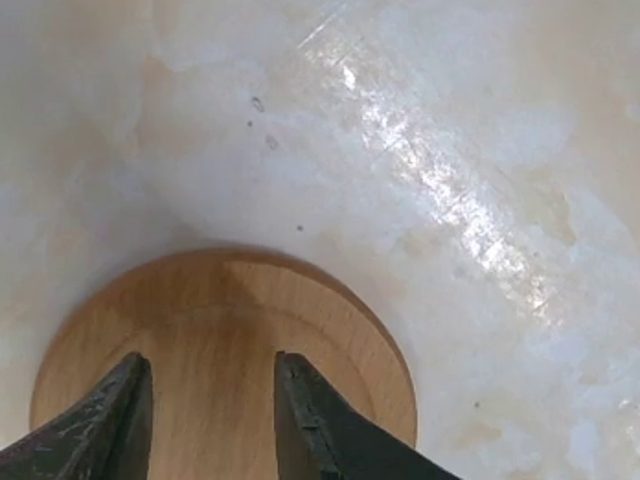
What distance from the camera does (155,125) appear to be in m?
0.150

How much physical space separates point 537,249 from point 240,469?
0.282 ft

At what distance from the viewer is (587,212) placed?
0.170 metres

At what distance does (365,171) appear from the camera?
0.524ft

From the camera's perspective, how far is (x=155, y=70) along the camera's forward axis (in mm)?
148

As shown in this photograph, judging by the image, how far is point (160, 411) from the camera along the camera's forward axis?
16.2 centimetres

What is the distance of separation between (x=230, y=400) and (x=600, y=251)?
91mm

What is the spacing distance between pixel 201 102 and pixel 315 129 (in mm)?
25

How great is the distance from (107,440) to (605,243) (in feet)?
0.406

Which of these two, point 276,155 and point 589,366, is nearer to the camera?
point 276,155

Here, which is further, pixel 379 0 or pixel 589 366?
pixel 589 366

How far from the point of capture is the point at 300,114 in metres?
0.155

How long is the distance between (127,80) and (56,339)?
60 millimetres

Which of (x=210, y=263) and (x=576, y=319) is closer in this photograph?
(x=210, y=263)

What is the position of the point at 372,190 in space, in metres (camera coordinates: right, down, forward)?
(0.011, -0.011, 0.161)

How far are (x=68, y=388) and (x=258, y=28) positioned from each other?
9.0 centimetres

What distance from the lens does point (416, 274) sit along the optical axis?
16.8 cm

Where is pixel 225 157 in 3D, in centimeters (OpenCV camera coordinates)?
(-2.0, -1.8, 15.4)

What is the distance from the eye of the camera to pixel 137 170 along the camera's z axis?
15.2 cm

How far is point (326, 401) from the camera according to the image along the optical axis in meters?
0.115

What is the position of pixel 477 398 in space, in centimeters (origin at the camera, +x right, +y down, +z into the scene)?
(3.8, 3.8, 17.8)
